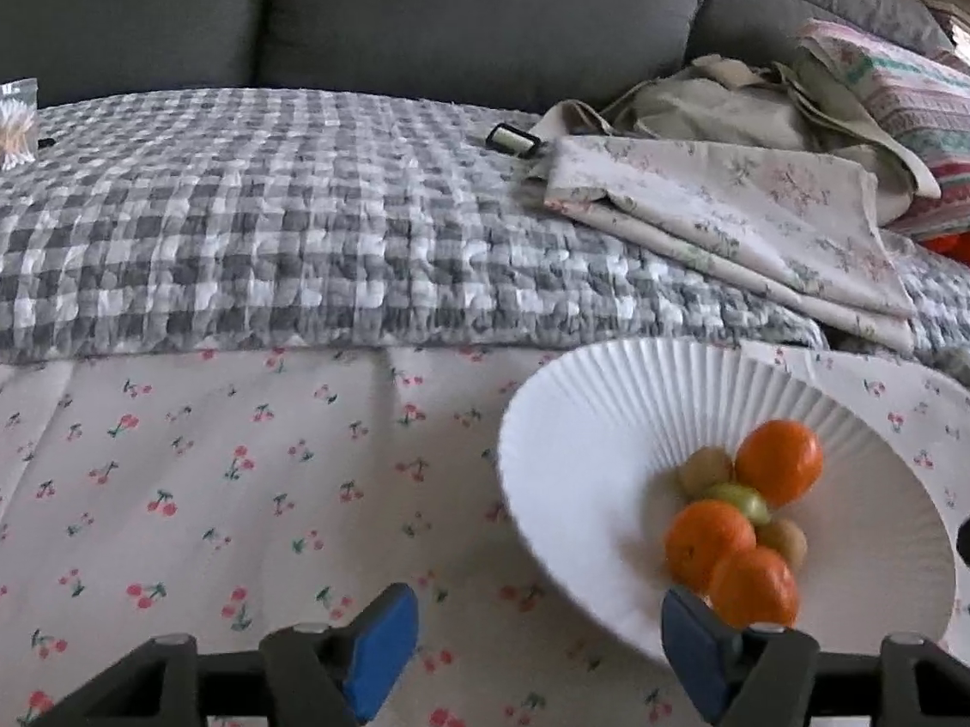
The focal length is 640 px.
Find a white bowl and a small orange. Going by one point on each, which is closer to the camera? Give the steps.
White bowl: pixel (598, 433), depth ≈ 29.2 cm
Small orange: pixel (708, 530), depth ≈ 23.9 cm
Comparison: 23.9 < 29.2
Closer to the camera: small orange
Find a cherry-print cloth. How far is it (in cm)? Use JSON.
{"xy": [59, 515], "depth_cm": 22.3}
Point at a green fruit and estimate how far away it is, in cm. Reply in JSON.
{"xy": [746, 499], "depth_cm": 26.7}
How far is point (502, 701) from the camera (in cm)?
20.9
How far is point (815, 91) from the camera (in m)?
0.63
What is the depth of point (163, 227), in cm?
31.7
